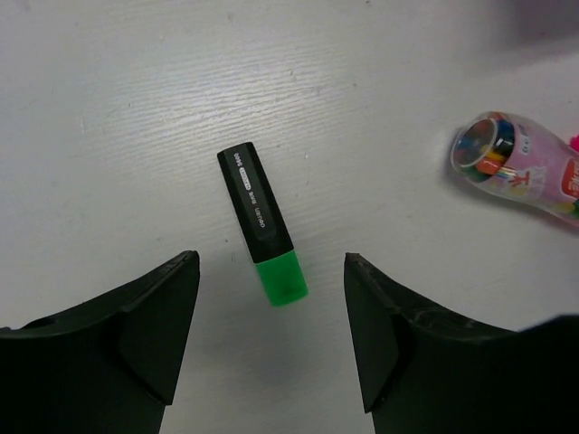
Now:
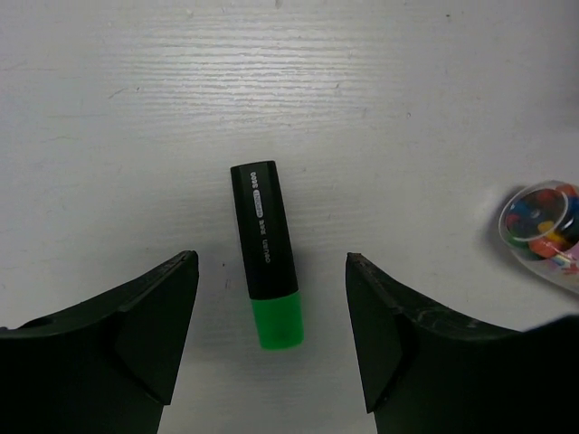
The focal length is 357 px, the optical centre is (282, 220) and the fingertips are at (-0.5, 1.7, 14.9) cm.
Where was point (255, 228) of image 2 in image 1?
[247, 200]
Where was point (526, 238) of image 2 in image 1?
[473, 162]
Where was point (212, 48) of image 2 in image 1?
[184, 62]
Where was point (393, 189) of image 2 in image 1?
[357, 149]
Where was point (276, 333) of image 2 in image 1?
[281, 290]
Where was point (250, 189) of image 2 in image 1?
[236, 167]
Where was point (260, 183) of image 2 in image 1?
[243, 162]
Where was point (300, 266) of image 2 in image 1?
[292, 229]
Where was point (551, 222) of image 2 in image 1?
[487, 144]
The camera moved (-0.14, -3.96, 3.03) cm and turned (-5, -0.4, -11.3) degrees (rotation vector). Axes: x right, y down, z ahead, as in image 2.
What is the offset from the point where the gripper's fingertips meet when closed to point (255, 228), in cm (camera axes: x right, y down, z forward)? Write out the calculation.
Same point in image 1: (247, 200)
Lens distortion: small
Without the rotation = (247, 200) rotated by (5, 0.4, 11.3) degrees = (257, 162)
Disparity in y = 162 − 228 = -66 px
Pixels from centre = 162 − 220 = -58 px
Depth = (focal length × move down − pixels from centre × move ahead) ÷ disparity = (357 × (-3.96) − (-58) × 3.03) ÷ (-66) = (-1413.72 − (-175.74)) ÷ (-66) = -1237.98 ÷ (-66) = 18.8 cm
Right of the camera = (x − centre x) × depth ÷ focal length = (255 − 282) × 18.8 ÷ 357 = -1.4 cm
Down from the camera = (y − centre y) × depth ÷ focal length = (228 − 220) × 18.8 ÷ 357 = 0.4 cm
From the fingertips = (right, down, depth) − fingertips = (-1.4, 0.4, 18.8) − (-0.5, 1.7, 14.9) = (-0.9, -1.3, 3.9) cm
Between the fingers? no
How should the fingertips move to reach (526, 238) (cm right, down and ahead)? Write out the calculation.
Same point in image 1: (473, 162)
Lens distortion: small
Without the rotation = (473, 162) rotated by (5, 0.4, 11.3) degrees = (490, 169)
Disparity in y = 169 − 238 = -69 px
Pixels from centre = 169 − 220 = -51 px
Depth = (focal length × move down − pixels from centre × move ahead) ÷ disparity = (357 × (-3.96) − (-51) × 3.03) ÷ (-69) = (-1413.72 − (-154.53)) ÷ (-69) = -1259.19 ÷ (-69) = 18.2 cm
Right of the camera ≈ 12.6 cm
Down from the camera ≈ 0.9 cm
From the fingertips = (right, down, depth) − fingertips = (12.6, 0.9, 18.2) − (-0.5, 1.7, 14.9) = (13.1, -0.8, 3.3) cm
Between the fingers? no
